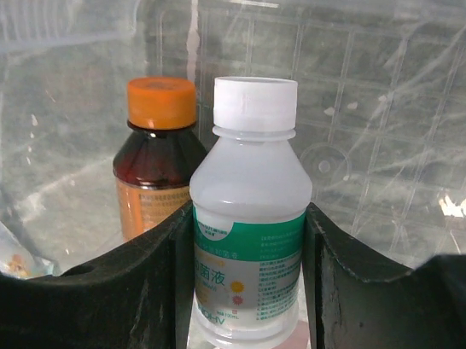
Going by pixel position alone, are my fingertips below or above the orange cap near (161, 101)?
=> below
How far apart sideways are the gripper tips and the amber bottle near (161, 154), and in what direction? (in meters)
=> left by 0.042 meters
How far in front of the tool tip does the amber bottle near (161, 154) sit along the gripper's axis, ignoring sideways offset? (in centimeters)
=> 1.4 centimeters
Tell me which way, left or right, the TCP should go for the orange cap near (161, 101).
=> left
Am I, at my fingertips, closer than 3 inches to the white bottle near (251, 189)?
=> yep
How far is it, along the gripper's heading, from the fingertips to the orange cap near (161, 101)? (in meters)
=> 0.026 meters
